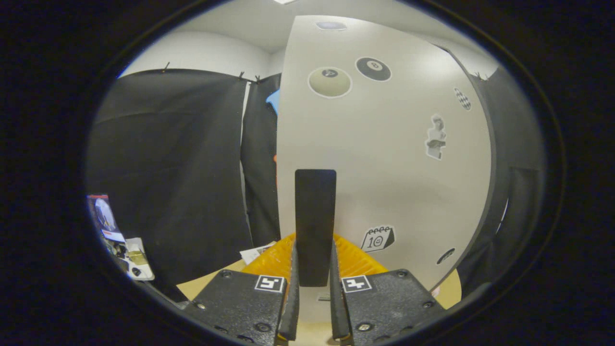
the black vertical handle located at (x=314, y=180) depth (from camera) = 121mm
required jaw opening for the black vertical handle located at (x=314, y=180) = 31mm
